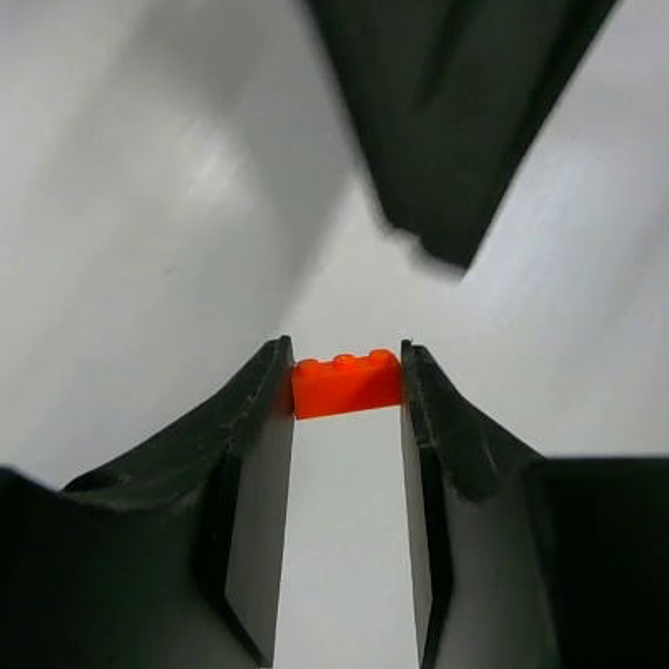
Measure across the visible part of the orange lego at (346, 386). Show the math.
True span ~ 1.3 cm
Opposite edges: (342, 354), (350, 412)
Apparent span = sqrt((350 - 342)**2 + (412 - 354)**2) = 59 px
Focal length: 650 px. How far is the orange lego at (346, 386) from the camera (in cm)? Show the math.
Distance from the camera = focal length * true span / apparent span = 650 * 1.3 / 59 = 14.3 cm
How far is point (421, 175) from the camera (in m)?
0.13
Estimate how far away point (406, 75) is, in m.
0.12
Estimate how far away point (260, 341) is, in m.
0.30
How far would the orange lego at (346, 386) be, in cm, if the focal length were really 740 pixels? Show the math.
Distance from the camera = focal length * true span / apparent span = 740 * 1.3 / 59 = 16.3 cm
